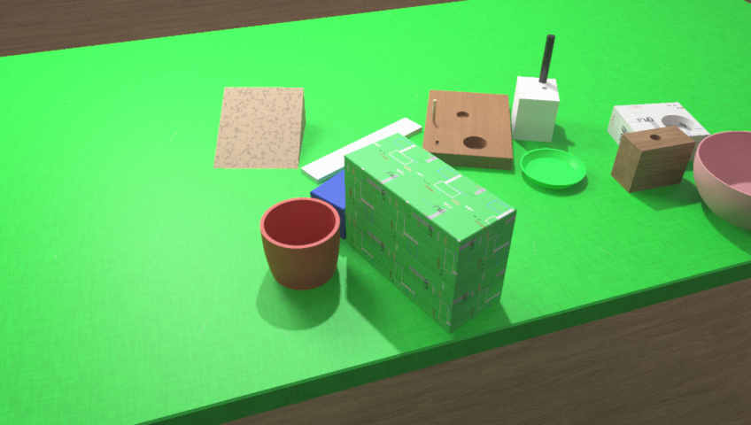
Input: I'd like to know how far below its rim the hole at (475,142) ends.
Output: 14 mm.
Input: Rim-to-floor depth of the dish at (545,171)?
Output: 9 mm.
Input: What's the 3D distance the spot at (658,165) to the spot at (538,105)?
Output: 162 mm.
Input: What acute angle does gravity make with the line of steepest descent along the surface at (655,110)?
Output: 90 degrees.
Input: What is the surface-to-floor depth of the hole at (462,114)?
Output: 6 mm.
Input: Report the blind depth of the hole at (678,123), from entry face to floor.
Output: 15 mm.
